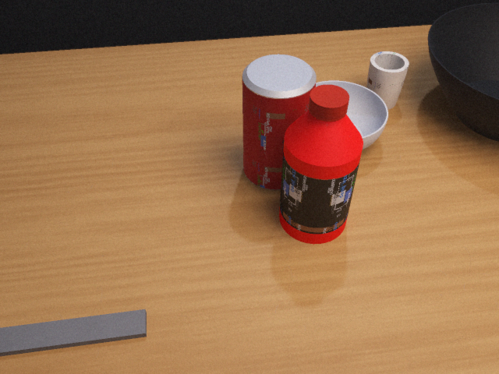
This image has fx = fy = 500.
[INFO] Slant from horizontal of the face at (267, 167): 90°
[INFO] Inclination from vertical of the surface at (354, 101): 27°
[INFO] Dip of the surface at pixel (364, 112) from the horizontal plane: 54°
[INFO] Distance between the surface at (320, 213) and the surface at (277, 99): 10 centimeters
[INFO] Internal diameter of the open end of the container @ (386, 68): 3 centimeters
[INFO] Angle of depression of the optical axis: 46°
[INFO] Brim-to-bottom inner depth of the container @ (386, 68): 5 centimeters
